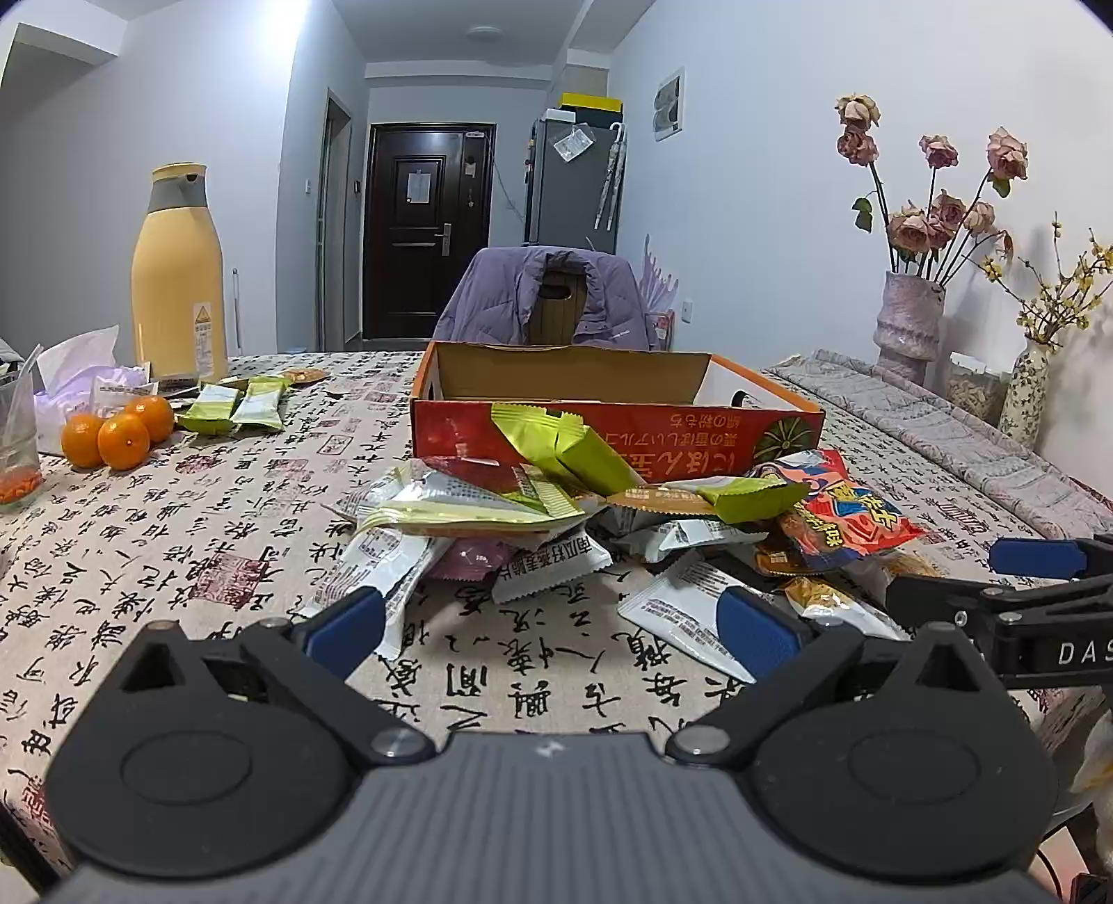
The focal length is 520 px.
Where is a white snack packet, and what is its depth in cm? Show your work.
Pixel: (570, 557)
Edges: (492, 589), (599, 544)
Span in pixels = √((599 - 492)² + (589 - 544)²) = 116 px
True span ≈ 6.0 cm
Distance from the camera = focal length × true span / span in pixels = 520 × 6.0 / 116 = 26.9 cm
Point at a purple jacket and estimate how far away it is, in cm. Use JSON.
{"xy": [488, 309], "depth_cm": 131.4}
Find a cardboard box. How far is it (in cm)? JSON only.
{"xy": [682, 416], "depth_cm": 36.5}
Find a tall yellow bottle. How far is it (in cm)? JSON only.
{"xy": [175, 265], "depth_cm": 48.8}
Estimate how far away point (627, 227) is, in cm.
282.8
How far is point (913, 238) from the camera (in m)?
0.602
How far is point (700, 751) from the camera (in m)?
0.057
